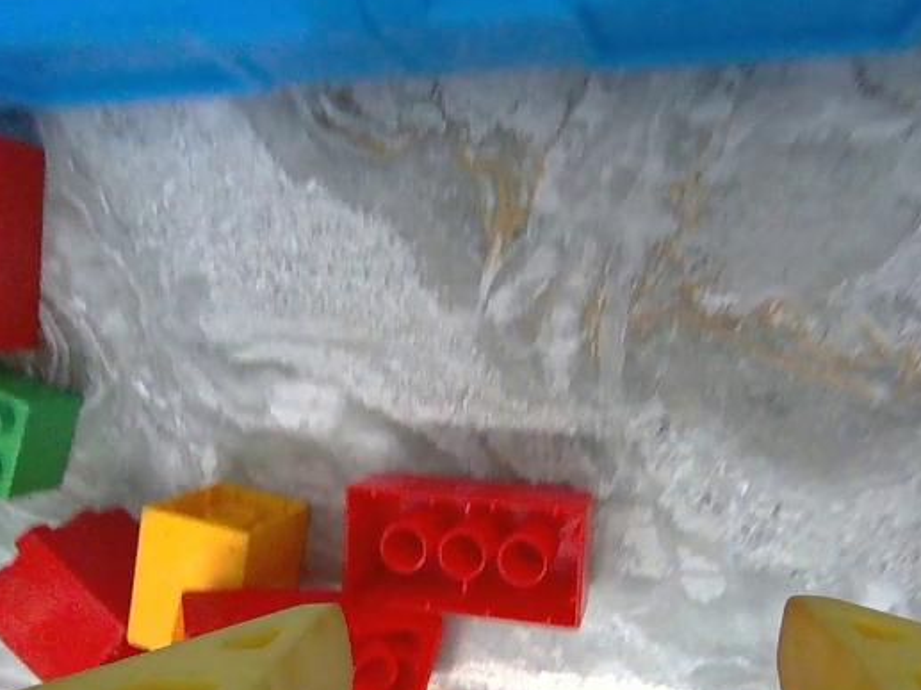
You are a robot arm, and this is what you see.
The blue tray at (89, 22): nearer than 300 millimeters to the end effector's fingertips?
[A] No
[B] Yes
B
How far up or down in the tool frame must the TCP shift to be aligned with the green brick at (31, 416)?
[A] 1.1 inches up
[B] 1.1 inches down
B
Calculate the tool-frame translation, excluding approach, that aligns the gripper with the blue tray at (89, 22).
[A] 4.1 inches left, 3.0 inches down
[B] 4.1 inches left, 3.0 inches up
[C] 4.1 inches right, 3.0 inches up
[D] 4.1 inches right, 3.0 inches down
B
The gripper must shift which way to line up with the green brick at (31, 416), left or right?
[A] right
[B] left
B
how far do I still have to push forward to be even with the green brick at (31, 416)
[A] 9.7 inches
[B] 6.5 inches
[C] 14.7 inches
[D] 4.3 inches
D
